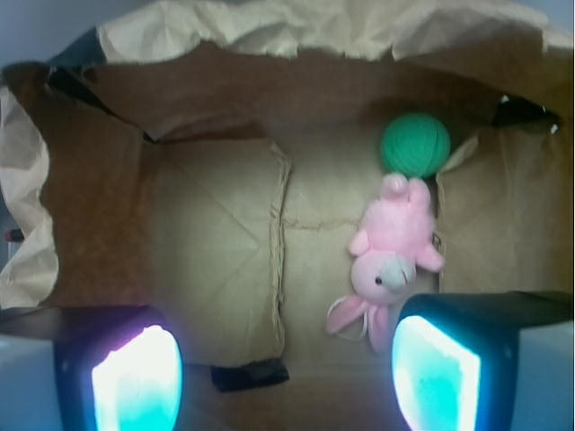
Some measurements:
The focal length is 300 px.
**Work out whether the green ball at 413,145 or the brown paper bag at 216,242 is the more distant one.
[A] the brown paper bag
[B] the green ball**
A

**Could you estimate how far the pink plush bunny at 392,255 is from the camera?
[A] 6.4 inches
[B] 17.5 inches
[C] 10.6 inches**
A

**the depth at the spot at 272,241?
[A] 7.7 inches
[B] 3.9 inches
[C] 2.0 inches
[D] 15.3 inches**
A

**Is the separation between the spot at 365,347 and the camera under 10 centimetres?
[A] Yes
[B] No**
B

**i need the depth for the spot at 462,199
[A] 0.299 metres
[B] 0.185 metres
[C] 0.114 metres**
B

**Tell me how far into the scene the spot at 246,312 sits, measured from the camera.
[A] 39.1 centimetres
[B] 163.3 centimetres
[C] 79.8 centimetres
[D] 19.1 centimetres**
D

